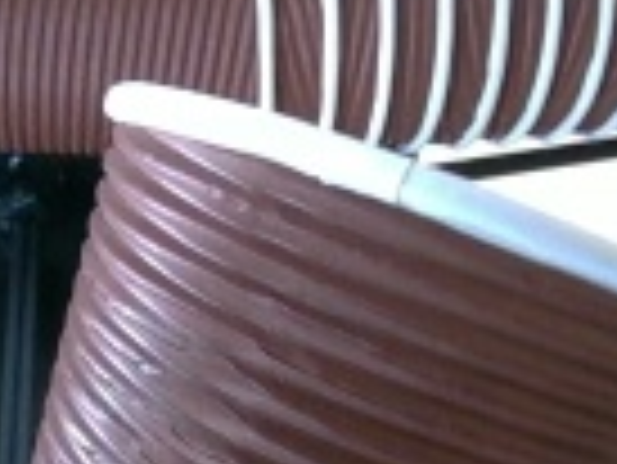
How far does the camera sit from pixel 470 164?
0.945 ft

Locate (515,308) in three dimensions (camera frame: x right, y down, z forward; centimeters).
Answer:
(1.8, 0.7, 8.5)

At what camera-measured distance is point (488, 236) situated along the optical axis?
0.275 feet

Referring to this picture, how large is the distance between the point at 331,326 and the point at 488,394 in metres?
0.01

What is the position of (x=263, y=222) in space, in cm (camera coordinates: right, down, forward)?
(-0.4, -0.1, 8.8)

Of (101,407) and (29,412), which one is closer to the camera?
(101,407)

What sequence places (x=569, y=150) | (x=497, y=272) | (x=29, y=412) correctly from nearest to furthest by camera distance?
(x=497, y=272)
(x=569, y=150)
(x=29, y=412)

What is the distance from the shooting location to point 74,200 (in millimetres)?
1453

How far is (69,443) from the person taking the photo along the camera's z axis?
0.10m

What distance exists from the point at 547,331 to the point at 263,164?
0.03 metres

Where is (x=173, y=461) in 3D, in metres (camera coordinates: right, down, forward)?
(-0.013, 0.022, 0.093)

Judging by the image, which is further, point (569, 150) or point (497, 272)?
point (569, 150)

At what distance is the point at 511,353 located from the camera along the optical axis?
0.09 meters

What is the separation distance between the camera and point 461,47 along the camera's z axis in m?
0.25

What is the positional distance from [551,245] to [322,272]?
0.065 feet

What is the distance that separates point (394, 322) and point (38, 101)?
186 mm

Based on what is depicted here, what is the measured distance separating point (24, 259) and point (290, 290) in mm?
1362

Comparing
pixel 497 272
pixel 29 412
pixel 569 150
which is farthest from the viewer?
pixel 29 412

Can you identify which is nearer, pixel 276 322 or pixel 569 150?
pixel 276 322

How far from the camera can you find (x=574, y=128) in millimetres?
279

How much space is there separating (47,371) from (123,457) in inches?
48.80

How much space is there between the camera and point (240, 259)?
8.9cm

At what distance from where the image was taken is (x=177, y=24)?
0.24m
